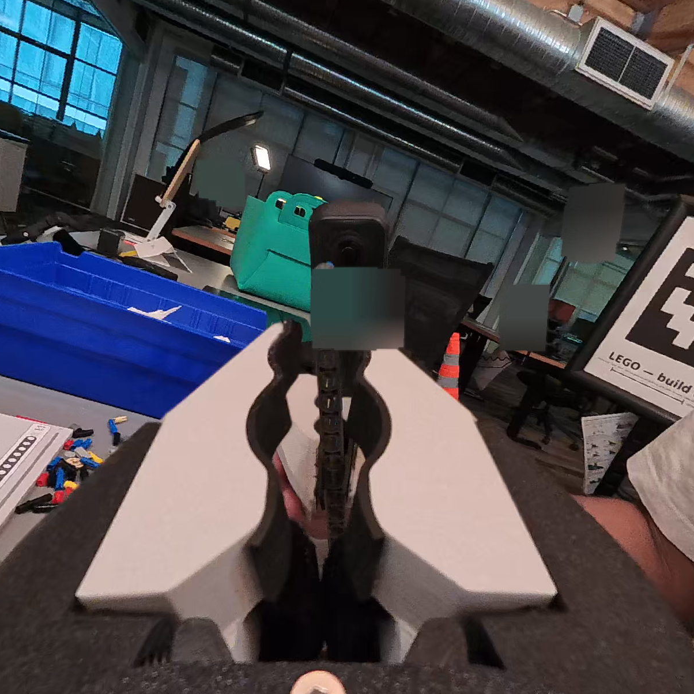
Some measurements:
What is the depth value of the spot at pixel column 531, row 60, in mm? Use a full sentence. The camera sees the spot at pixel column 531, row 60 at a depth of 3640 millimeters.
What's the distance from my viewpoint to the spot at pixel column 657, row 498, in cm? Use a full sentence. The depth of the spot at pixel column 657, row 498 is 37.1 centimeters.
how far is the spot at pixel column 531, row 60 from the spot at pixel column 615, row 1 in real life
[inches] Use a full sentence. Going straight from the spot at pixel column 615, row 1 to the spot at pixel column 531, row 60 covers 43.0 inches.
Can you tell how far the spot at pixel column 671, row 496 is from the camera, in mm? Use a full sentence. The distance between the lens and the spot at pixel column 671, row 496 is 364 millimeters.
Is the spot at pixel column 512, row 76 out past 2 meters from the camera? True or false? True.
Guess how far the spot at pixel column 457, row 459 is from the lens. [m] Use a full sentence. Measured from the camera, the spot at pixel column 457, row 459 is 0.087 meters away.
